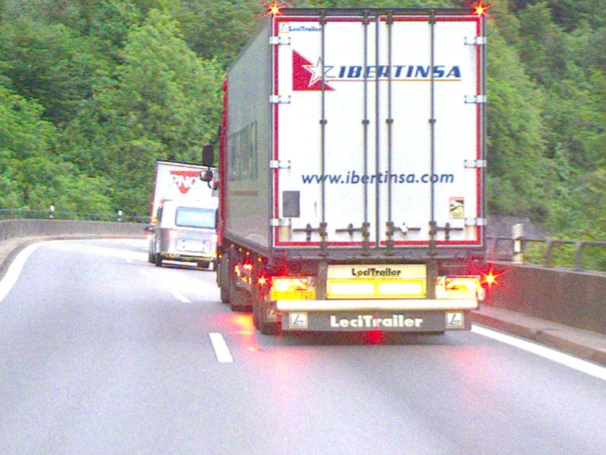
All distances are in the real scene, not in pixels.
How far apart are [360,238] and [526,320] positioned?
6.47 metres

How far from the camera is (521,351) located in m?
28.4

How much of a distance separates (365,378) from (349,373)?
0.79 meters

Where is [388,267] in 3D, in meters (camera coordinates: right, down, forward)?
(0.98, 0.46, 28.49)

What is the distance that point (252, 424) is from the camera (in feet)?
62.3

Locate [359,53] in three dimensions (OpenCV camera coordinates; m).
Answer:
(0.63, -1.95, 28.23)

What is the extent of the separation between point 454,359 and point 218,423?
8.51m

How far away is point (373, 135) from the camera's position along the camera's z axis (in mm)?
28278

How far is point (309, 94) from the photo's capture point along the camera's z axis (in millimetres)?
28108

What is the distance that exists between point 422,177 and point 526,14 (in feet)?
7.13

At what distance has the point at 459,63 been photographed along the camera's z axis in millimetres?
28317

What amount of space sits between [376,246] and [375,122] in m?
1.40

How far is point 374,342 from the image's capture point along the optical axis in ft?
99.3

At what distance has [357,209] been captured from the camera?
92.8 ft

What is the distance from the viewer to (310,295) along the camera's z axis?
2843 cm

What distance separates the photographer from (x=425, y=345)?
96.7 ft

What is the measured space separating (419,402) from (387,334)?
7553 mm

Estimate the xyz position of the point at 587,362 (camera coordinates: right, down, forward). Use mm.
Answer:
(3055, 1431, 26794)
